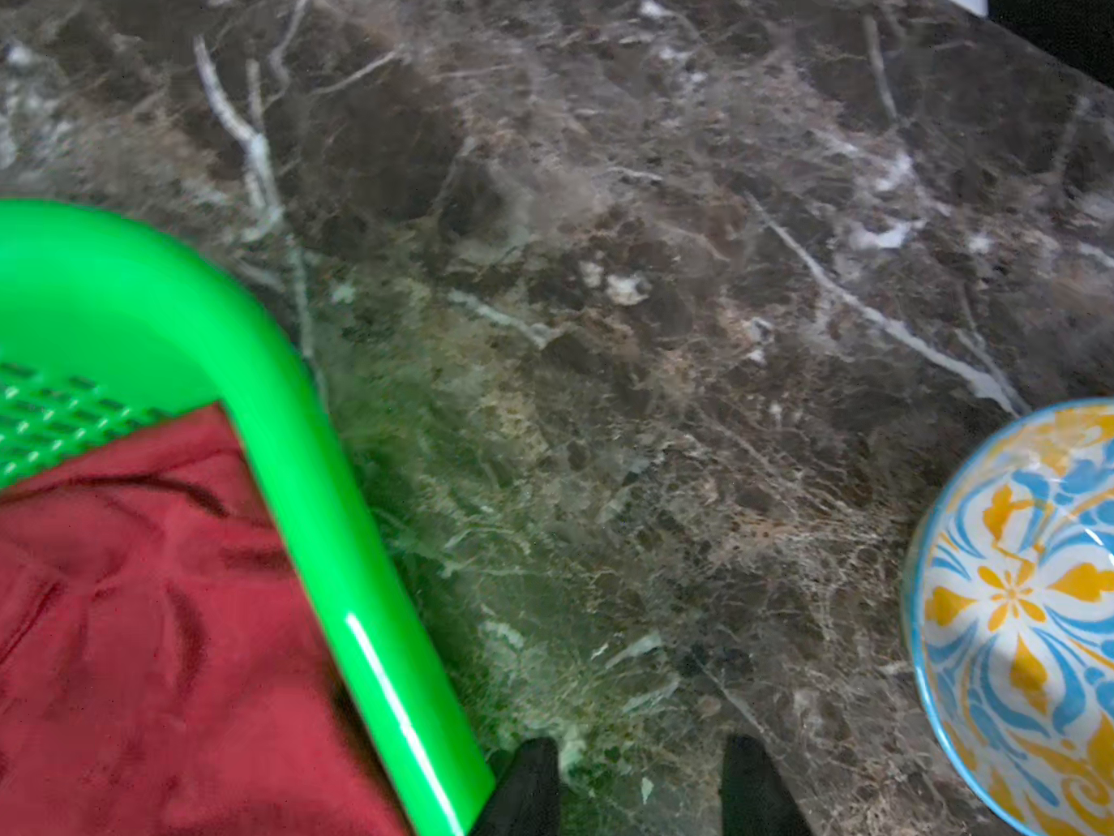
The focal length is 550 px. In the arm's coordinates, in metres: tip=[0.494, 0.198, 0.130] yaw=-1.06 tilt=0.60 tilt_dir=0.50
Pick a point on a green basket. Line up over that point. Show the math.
Green basket: at (53, 329)
Going straight down, the gripper lands at: (633, 631)
Gap right in the picture ≈ -0.154 m
Gap up in the picture ≈ 0.084 m
Picture right, in the arm's axes = (cos(yaw), sin(yaw)) = (cos(-1.06), sin(-1.06)) = (0.489, -0.872)
Picture up, in the arm's axes = (-sin(yaw), cos(yaw)) = (0.872, 0.489)
Move = gap right × picture right + gap up × picture up = -0.154 × (0.489, -0.872) + 0.084 × (0.872, 0.489) = (-0.002, 0.175) m
Target = tip + move = (0.494, 0.198) + (-0.002, 0.175) = (0.492, 0.373) m
Length of the move = √((-0.002)² + 0.175²) = 0.175 m
Lined up before moving (within 0.02 m)? 0.175 ≥ 0.02, so no
